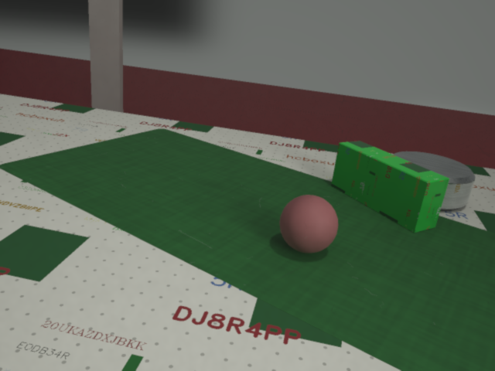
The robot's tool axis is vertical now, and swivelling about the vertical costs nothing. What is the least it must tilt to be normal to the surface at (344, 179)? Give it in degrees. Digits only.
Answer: 90
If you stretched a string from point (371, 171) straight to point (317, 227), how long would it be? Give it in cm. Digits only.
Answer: 13.1
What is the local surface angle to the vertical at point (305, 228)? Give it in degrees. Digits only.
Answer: 17
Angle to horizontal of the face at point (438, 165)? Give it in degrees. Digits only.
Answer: 0
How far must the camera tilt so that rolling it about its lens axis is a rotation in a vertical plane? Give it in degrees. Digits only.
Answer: 22
